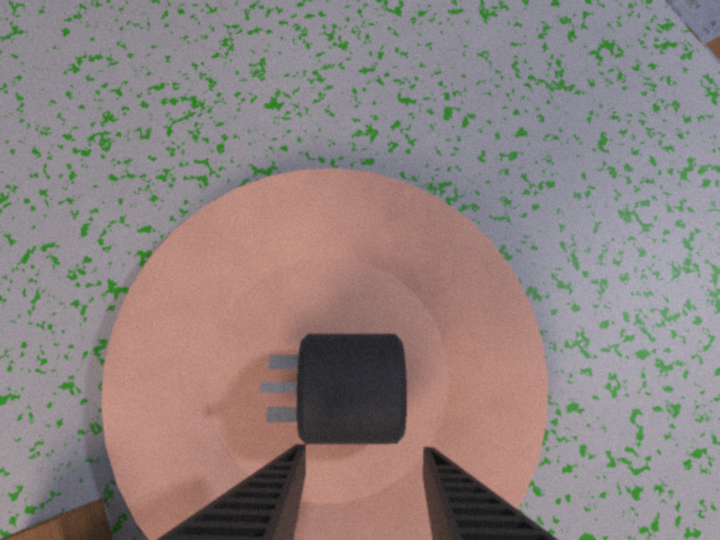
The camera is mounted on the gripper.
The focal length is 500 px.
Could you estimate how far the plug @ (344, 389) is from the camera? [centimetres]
Maybe 18.7 centimetres.
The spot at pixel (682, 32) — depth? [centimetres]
Depth: 28.8 centimetres.
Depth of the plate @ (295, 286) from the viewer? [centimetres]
Somewhere near 24.1 centimetres.
